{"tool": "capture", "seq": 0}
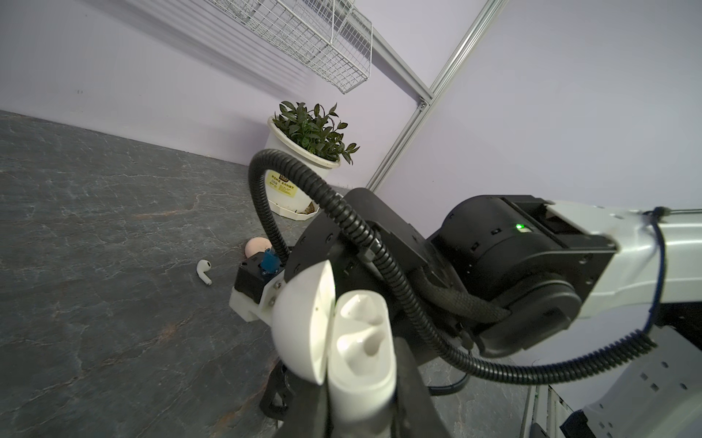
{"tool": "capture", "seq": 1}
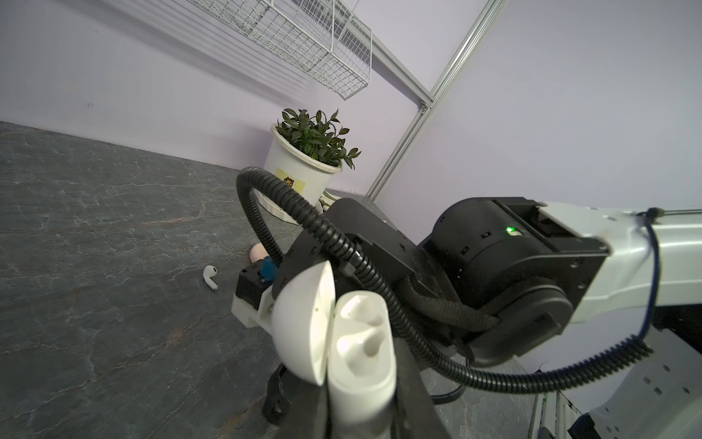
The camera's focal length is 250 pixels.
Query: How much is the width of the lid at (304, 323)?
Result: 18 mm
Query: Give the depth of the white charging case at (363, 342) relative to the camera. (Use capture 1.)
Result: 73 mm
